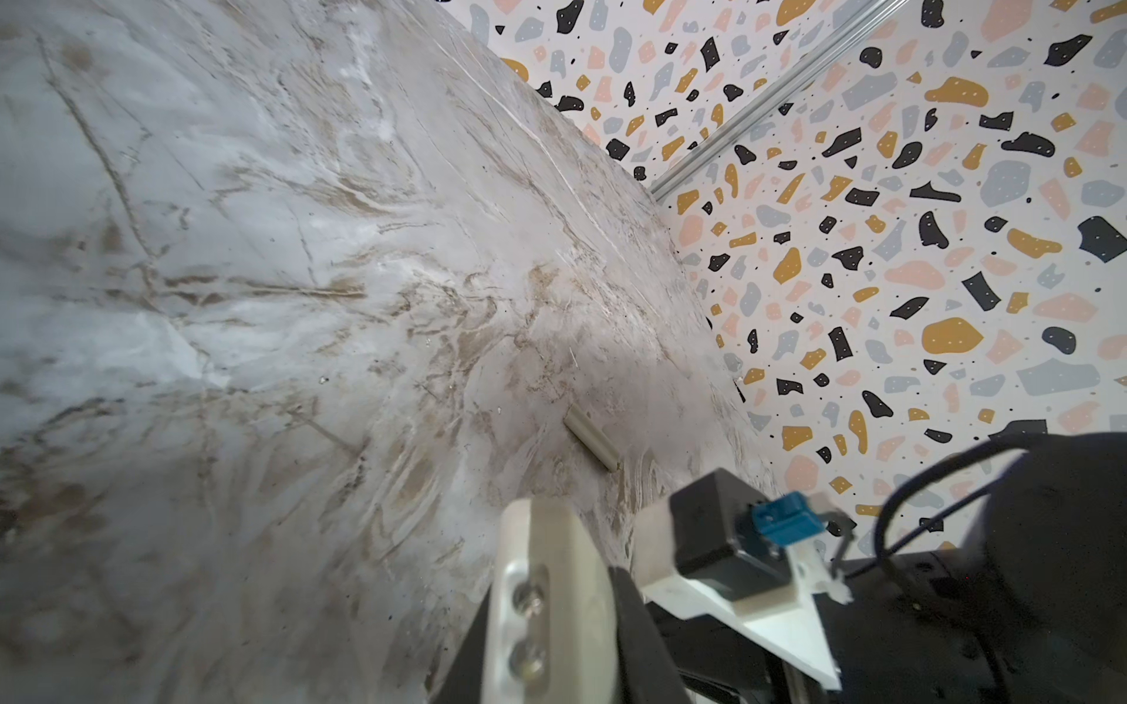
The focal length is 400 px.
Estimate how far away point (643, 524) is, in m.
0.16
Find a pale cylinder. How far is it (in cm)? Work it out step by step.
Location: (590, 440)
Edge pixels: (567, 410), (620, 468)
Size in pixels = √((620 − 567)² + (468 − 410)²) = 79 px
Physical size ≈ 6.1 cm
Distance from the camera = focal length × physical size / size in pixels = 400 × 6.1 / 79 = 30.9 cm
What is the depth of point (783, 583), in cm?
13.0
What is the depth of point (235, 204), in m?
0.18
